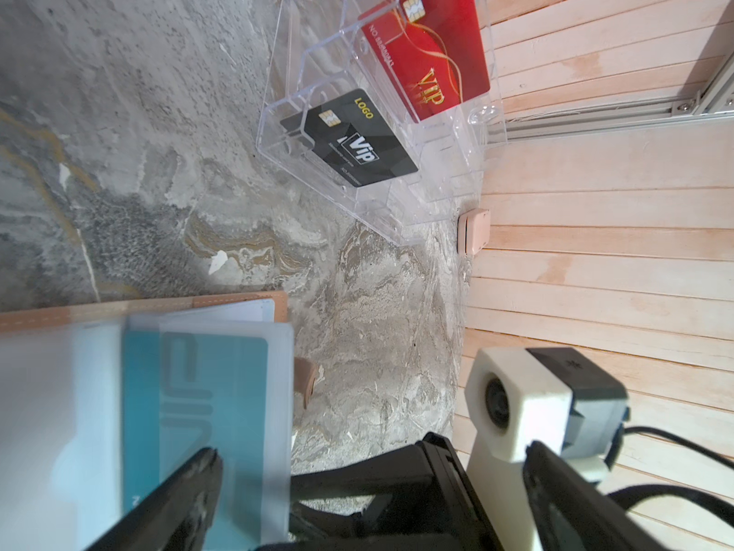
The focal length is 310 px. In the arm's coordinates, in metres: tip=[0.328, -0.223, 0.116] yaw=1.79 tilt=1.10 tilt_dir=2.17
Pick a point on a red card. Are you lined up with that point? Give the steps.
Red card: at (434, 58)
Going straight down, the gripper lands at: (183, 385)
Error right in the picture ≈ 0.108 m
Error up in the picture ≈ 0.158 m
Picture right, in the arm's axes = (cos(yaw), sin(yaw)) = (cos(1.79), sin(1.79)) = (-0.217, 0.976)
Picture up, in the arm's axes = (-sin(yaw), cos(yaw)) = (-0.976, -0.217)
Move = error right · picture right + error up · picture up = 0.108 · (-0.217, 0.976) + 0.158 · (-0.976, -0.217) = (-0.178, 0.071) m
Goal = tip + move = (0.328, -0.223) + (-0.178, 0.071) = (0.150, -0.152) m
Length of the move = √((-0.178)² + 0.071²) = 0.192 m
Lined up (within 0.02 m)? 0.192 ≥ 0.02, so no
